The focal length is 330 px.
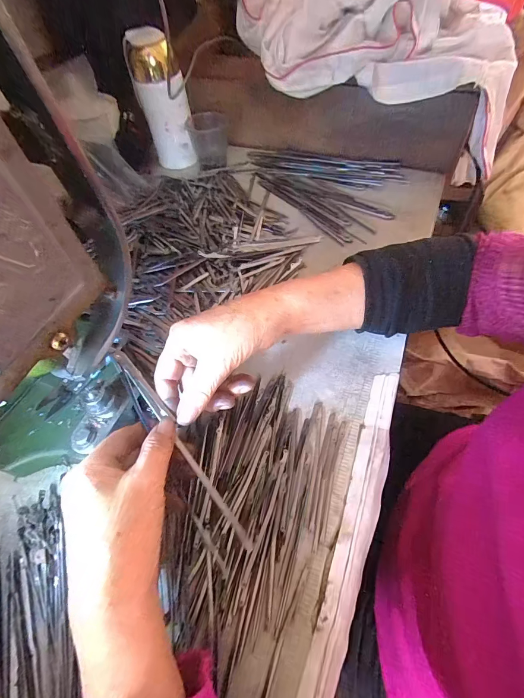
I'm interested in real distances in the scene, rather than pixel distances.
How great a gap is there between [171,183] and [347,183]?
0.869 feet

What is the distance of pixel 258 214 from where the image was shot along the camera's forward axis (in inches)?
17.74

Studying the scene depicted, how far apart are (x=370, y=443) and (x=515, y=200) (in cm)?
170.7

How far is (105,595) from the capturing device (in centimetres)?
16.0

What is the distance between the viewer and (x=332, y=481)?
0.871ft

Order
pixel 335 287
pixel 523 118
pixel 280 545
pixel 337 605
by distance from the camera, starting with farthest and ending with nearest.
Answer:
pixel 523 118 → pixel 335 287 → pixel 280 545 → pixel 337 605

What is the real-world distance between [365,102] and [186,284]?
0.35m

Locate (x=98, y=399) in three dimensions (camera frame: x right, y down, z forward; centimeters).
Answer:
(-12.8, 4.0, 26.0)

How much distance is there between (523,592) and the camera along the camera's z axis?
176 mm

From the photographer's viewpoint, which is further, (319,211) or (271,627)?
(319,211)

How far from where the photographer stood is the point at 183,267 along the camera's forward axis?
39.5 cm

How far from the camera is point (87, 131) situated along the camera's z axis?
433mm

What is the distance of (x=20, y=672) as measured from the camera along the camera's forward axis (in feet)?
0.70

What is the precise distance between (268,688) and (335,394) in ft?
0.68

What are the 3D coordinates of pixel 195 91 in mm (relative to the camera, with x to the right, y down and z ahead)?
(-105, -408, 526)

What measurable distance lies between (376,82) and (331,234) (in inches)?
8.10

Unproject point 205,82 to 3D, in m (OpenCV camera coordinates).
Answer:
(-0.086, -0.409, 0.508)

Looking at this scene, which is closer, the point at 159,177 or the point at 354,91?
the point at 354,91

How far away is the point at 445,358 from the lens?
49.1 cm

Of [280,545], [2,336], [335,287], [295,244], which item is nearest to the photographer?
[2,336]

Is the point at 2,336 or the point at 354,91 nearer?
the point at 2,336

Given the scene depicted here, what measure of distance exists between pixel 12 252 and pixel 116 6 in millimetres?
496

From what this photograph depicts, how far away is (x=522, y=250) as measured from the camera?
0.26m
